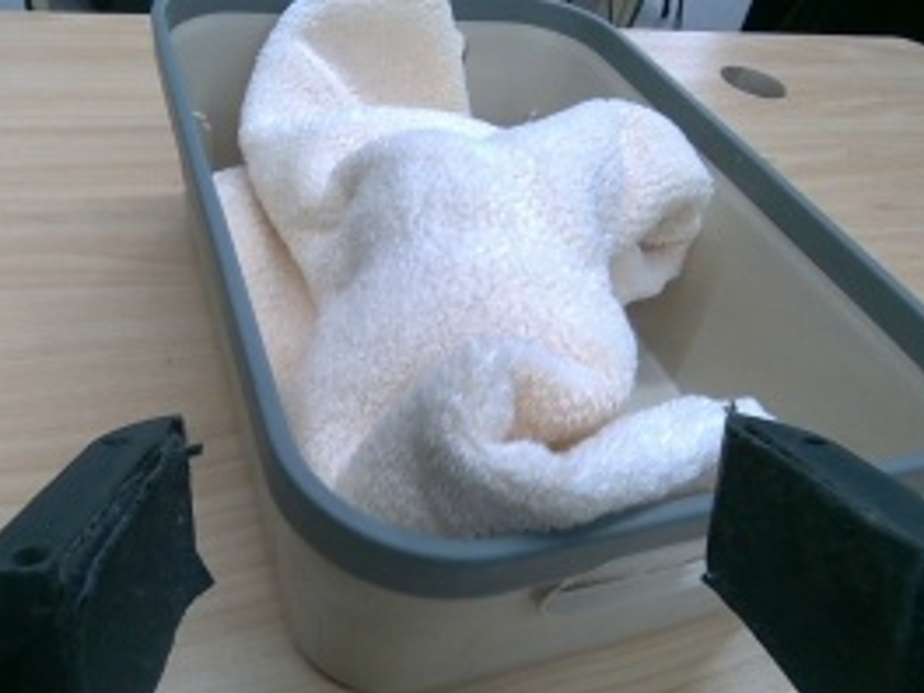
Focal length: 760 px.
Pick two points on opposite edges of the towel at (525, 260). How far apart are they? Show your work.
True size: about 14.1 cm
Opposite edges: (298, 272), (683, 253)
Apparent size = sqrt((683 - 298)^2 + (272 - 253)^2) = 385 px
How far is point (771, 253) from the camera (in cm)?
25.7
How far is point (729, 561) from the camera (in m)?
0.096
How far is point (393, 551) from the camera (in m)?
0.136
